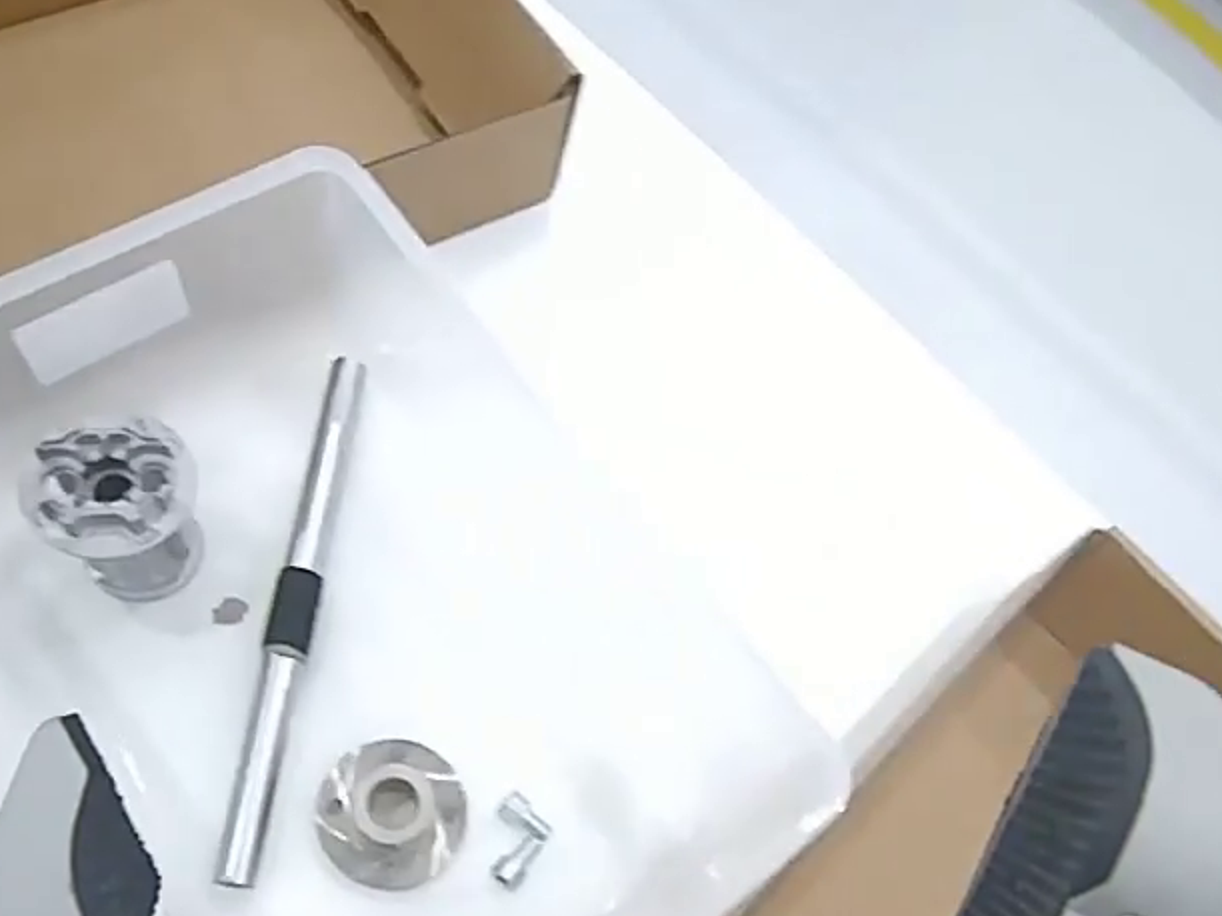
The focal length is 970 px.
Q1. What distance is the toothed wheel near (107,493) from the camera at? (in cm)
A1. Depth: 33.1 centimetres.

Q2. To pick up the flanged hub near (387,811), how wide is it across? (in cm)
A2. About 5.4 centimetres, judging by the image.

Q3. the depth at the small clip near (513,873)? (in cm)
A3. The small clip near (513,873) sits about 35.4 centimetres away.

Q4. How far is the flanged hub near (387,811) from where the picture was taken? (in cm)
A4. Roughly 34.9 centimetres from the viewpoint.

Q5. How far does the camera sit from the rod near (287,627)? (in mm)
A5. The camera is 353 millimetres from the rod near (287,627).

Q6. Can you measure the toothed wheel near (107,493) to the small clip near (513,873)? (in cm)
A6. Roughly 19.8 centimetres.

